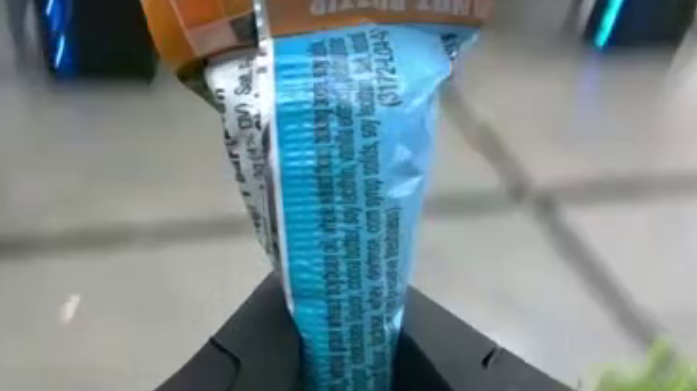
Measured in 3D, the distance from the light blue granola bar at (337, 172) to point (671, 8) is 3.83 m.
The depth at point (499, 114) is 2.87 m.
Depth-wise, of the light blue granola bar at (337, 172) and point (565, 182), the nearer is the light blue granola bar at (337, 172).
Given point (535, 99) and point (95, 104), the farther one from the lens is point (535, 99).
